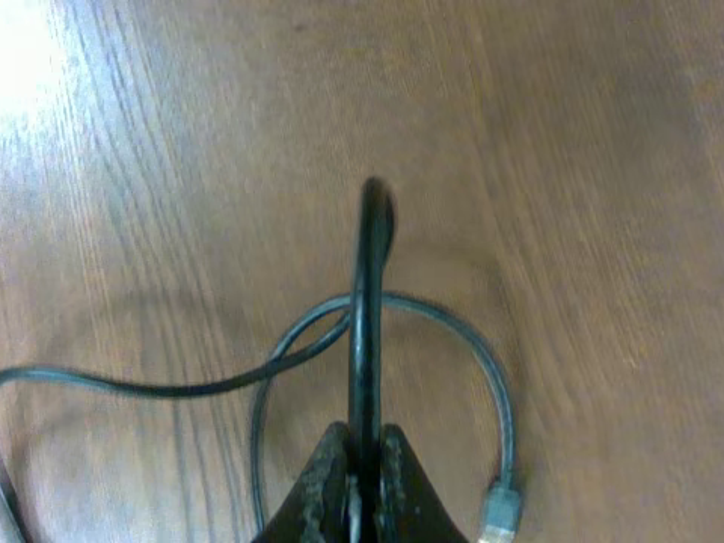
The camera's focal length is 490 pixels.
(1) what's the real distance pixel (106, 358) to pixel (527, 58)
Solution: Roughly 24.4 centimetres.
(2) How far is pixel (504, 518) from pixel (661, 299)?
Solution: Roughly 11.9 centimetres.
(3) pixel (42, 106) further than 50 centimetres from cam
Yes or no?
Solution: No.
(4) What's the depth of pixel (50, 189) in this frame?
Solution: Roughly 24.1 centimetres.
